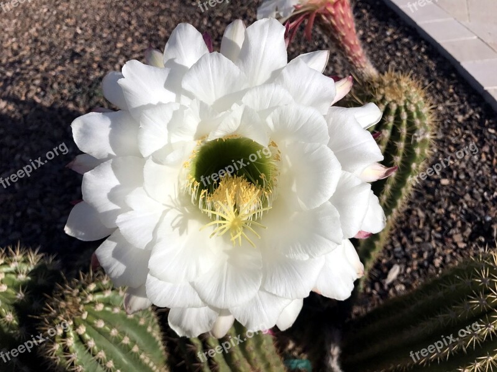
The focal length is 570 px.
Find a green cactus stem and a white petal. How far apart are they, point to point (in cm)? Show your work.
Green cactus stem: at (396, 146), depth ≈ 39.4 cm
White petal: at (302, 231), depth ≈ 27.7 cm
Offset across the image ≈ 9.0 cm
Depth offset = 39.4 - 27.7 = 11.7 cm
Total distance = √(offset across the image² + depth offset²) = √(9.0² + 11.7²) = 14.8 cm
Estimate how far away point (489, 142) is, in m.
0.578
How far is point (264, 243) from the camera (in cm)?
29.2
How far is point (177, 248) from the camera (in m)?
0.275
